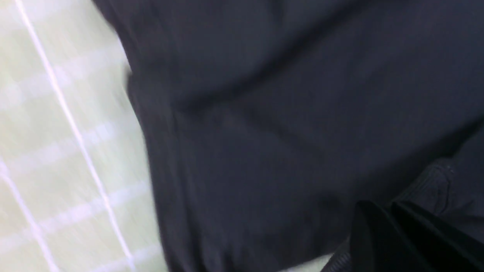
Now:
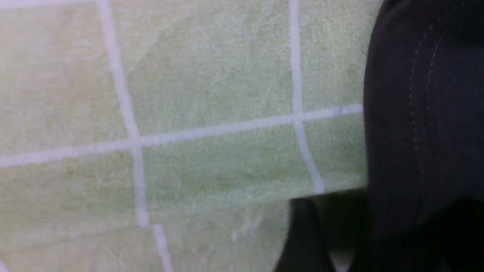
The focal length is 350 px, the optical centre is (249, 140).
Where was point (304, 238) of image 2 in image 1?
on the gripper
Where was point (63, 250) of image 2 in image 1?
out of view
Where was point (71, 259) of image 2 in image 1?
out of view
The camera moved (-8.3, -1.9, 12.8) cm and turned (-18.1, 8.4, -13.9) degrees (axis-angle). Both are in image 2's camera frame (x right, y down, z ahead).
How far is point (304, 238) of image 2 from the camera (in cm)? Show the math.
Match in image 1: it moves with the camera, so can't triangulate
Depth ≈ 9.3 cm
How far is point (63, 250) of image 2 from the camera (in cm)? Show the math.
Match in image 1: out of view, so can't triangulate
Depth ≈ 11.0 cm
